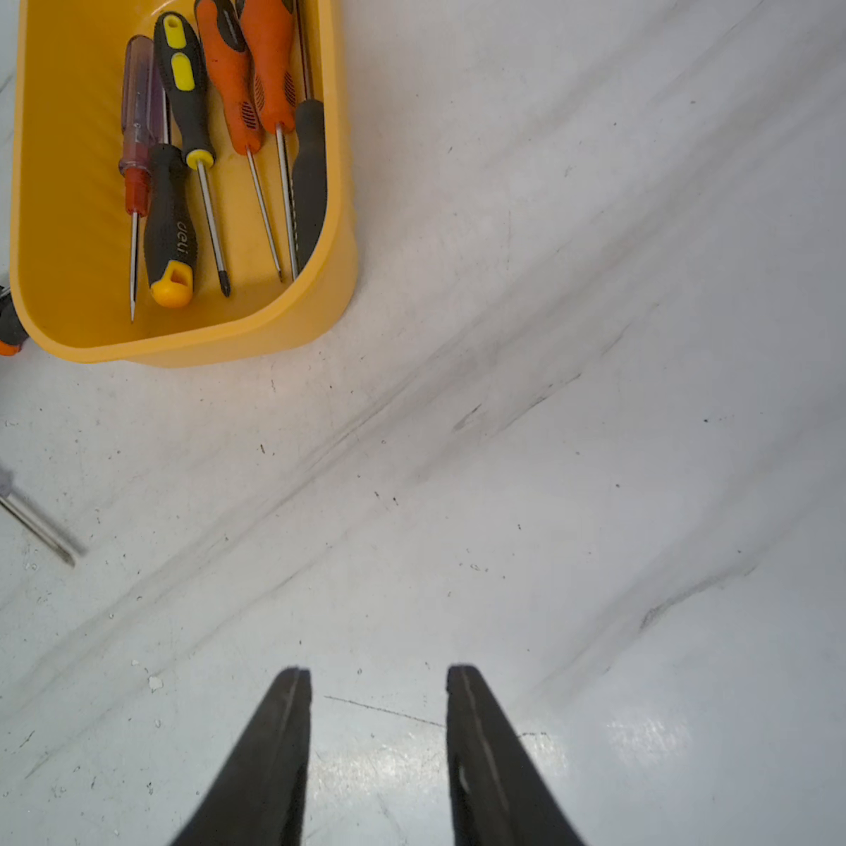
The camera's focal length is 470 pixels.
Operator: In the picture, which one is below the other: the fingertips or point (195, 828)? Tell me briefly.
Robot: In the picture, point (195, 828) is below the fingertips.
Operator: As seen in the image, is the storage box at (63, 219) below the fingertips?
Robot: No.
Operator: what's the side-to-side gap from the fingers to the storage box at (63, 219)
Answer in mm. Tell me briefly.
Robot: 165 mm to the left or so.
